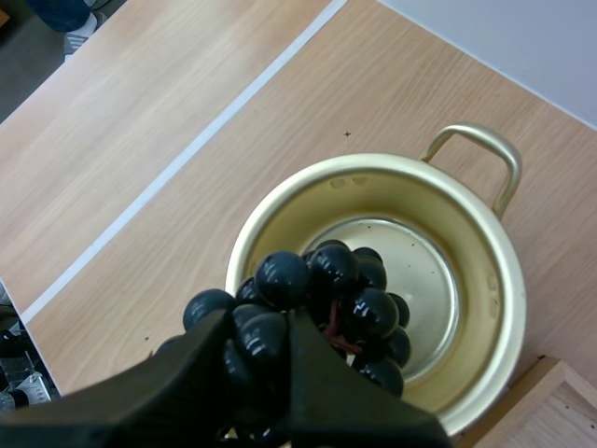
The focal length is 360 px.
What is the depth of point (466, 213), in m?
0.201
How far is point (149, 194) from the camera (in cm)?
33.8
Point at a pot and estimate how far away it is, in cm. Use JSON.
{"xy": [444, 246], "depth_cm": 25.3}
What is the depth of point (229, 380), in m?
0.099
